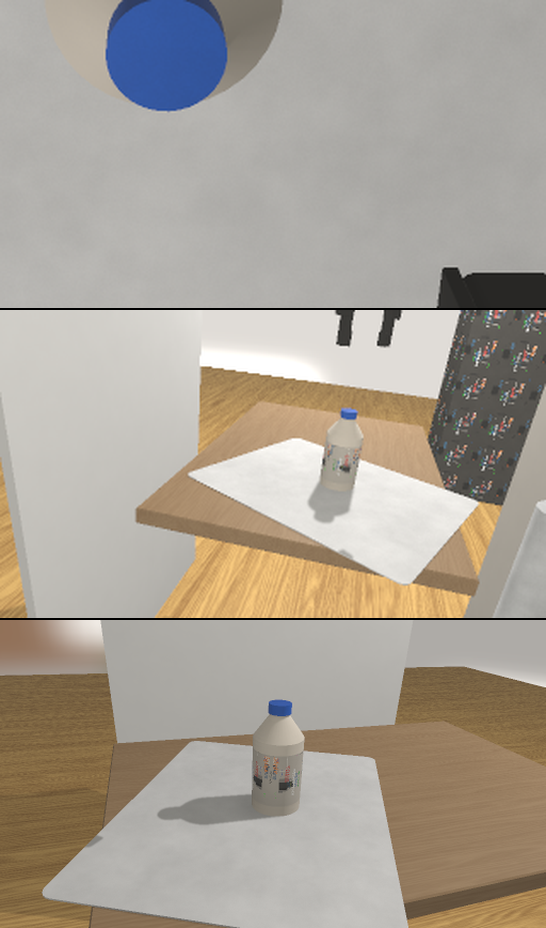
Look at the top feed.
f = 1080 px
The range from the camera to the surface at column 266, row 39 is 12.2 inches.
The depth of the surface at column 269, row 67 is 16.8 inches.
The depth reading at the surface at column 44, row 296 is 18.3 inches.
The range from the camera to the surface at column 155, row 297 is 18.5 inches.
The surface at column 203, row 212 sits 17.8 inches from the camera.
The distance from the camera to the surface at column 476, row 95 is 17.4 inches.
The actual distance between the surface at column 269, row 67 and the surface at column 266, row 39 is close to 4.6 inches.
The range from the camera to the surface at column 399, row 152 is 17.7 inches.
